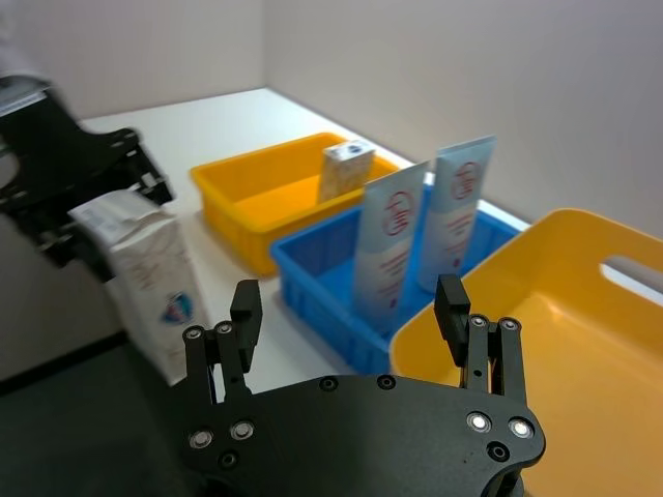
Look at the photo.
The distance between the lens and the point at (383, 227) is thirty-three centimetres.
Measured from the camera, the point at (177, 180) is sixty-six centimetres away.
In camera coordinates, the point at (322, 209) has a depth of forty-seven centimetres.
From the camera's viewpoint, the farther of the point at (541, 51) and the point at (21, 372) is the point at (21, 372).
